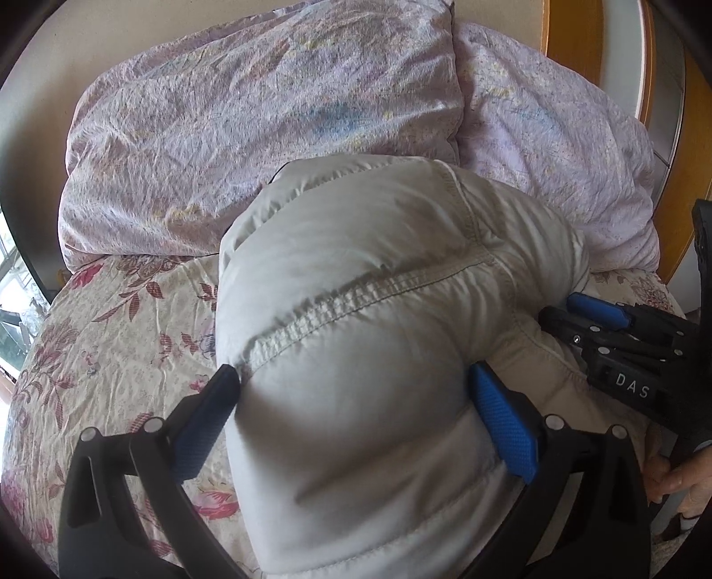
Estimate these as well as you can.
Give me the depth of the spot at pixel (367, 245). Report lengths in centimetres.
approx. 10.9 cm
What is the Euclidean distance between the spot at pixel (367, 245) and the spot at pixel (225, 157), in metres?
approx. 0.241 m
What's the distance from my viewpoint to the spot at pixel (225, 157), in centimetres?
approx. 25.0 cm
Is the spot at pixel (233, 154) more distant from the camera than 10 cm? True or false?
true
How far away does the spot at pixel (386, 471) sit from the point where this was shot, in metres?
approx. 0.077 m
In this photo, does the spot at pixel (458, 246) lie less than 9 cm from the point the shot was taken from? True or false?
false
